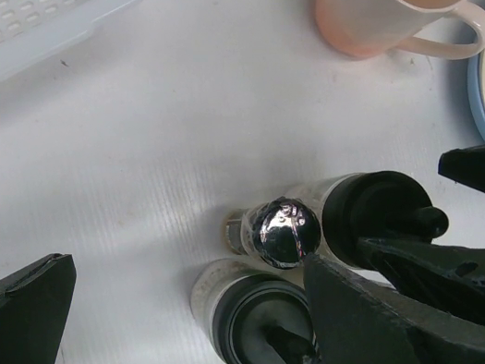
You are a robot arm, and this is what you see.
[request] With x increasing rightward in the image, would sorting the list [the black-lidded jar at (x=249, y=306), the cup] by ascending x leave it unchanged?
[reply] yes
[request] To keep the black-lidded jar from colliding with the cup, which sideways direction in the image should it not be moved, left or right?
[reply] right
